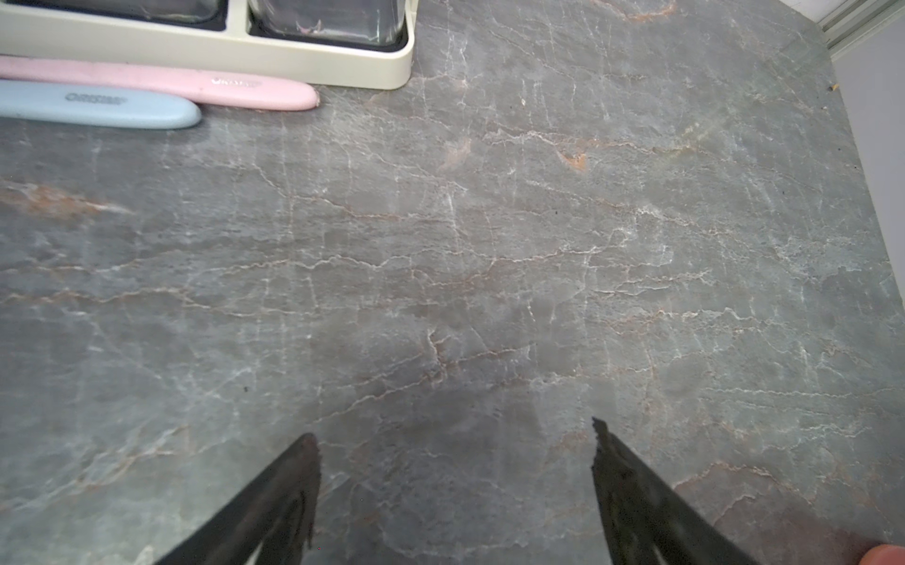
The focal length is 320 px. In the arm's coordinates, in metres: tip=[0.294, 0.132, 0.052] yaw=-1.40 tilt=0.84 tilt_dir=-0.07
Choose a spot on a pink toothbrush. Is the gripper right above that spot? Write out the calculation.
Pink toothbrush: at (209, 87)
Spot straight below the gripper: (431, 439)
Offset right in the picture ~ -0.107 m
Offset up in the picture ~ 0.133 m
Picture right, in the arm's axes = (cos(yaw), sin(yaw)) = (cos(-1.40), sin(-1.40)) = (0.170, -0.985)
Picture up, in the arm's axes = (-sin(yaw), cos(yaw)) = (0.985, 0.170)
Move = offset right * picture right + offset up * picture up = -0.107 * (0.170, -0.985) + 0.133 * (0.985, 0.170) = (0.113, 0.128) m
Target = tip + move = (0.294, 0.132) + (0.113, 0.128) = (0.407, 0.260) m
Distance to move = sqrt(0.113**2 + 0.128**2) = 0.171 m
Lined up (within 0.02 m)? 0.171 >= 0.02, so no
